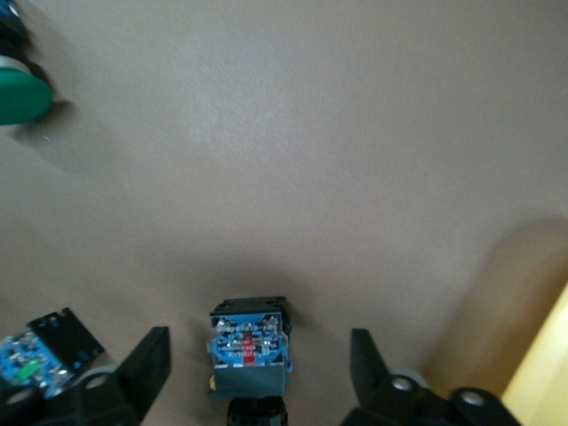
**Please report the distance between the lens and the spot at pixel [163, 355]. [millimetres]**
approximately 146 mm

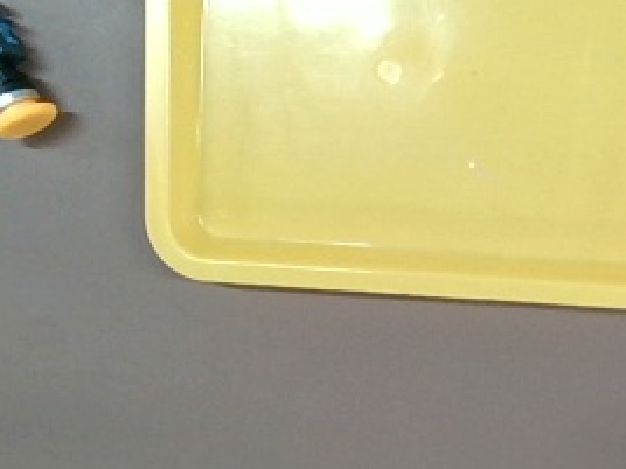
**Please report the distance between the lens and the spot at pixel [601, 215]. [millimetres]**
approximately 546 mm

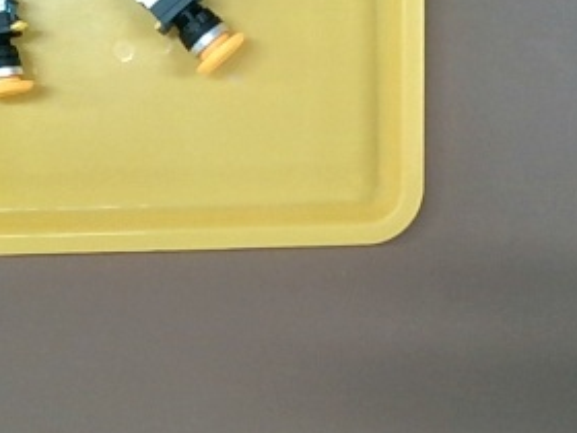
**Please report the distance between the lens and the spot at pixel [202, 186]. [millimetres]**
approximately 549 mm

